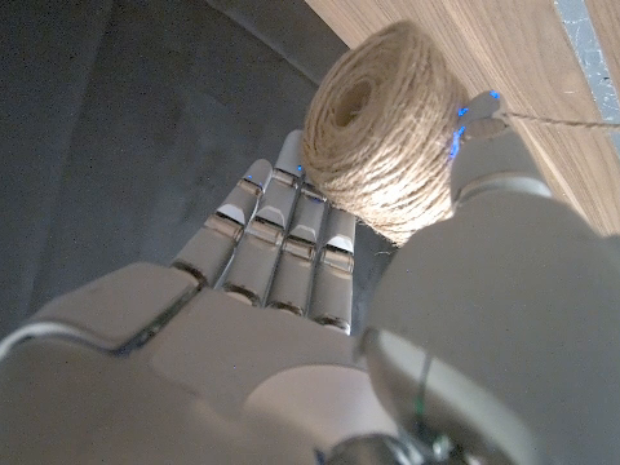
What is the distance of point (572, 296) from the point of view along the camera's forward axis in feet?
0.154

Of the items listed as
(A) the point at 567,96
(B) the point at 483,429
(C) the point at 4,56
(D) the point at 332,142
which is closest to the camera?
(B) the point at 483,429

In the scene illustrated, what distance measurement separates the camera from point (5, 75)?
30.5 centimetres

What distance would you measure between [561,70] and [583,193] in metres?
0.313

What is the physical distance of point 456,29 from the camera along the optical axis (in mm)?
351

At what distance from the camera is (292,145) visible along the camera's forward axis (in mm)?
146

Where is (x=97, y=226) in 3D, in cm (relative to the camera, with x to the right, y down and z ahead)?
(-27.4, -0.6, 36.3)

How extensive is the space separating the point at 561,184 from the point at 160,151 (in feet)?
2.223

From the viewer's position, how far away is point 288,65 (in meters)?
0.424

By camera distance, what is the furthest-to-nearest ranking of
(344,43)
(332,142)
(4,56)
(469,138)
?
(344,43), (4,56), (332,142), (469,138)

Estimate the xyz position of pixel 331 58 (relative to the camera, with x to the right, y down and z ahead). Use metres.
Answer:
(0.032, -0.246, 0.450)

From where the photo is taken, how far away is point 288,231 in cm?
12.4

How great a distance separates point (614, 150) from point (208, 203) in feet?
1.880

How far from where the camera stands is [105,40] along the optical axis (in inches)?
13.18

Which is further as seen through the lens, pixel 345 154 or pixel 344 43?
pixel 344 43

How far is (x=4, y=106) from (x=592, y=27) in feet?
1.972

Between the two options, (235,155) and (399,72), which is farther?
(235,155)

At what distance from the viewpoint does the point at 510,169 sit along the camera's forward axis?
78mm

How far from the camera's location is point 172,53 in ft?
1.193

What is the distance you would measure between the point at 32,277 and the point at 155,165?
19.4 centimetres

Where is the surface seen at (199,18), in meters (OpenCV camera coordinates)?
(-0.141, -0.250, 0.369)

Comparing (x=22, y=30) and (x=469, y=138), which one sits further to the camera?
(x=22, y=30)

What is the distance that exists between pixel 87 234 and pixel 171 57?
0.233 metres
